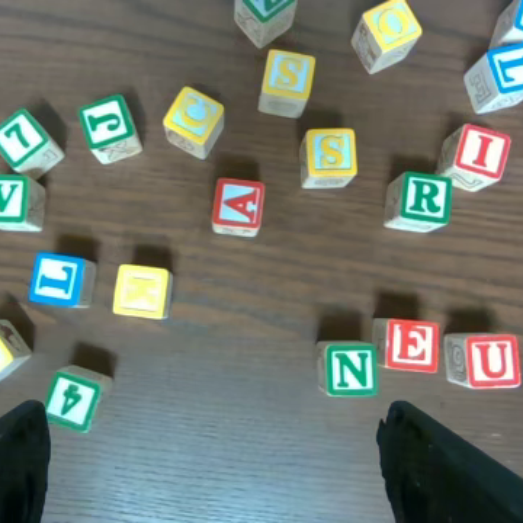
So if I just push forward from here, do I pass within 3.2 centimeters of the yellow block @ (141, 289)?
no
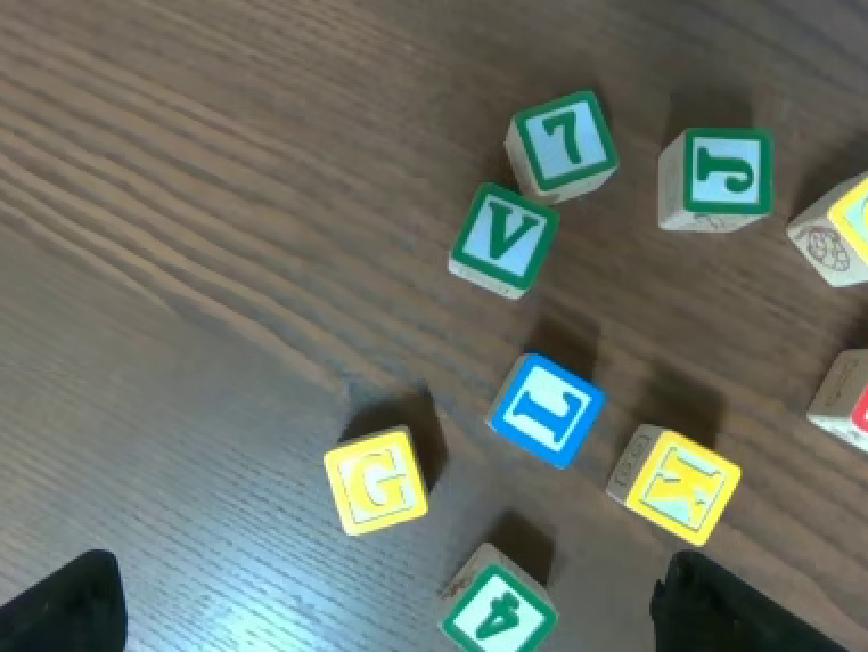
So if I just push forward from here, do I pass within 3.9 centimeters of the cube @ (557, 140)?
no
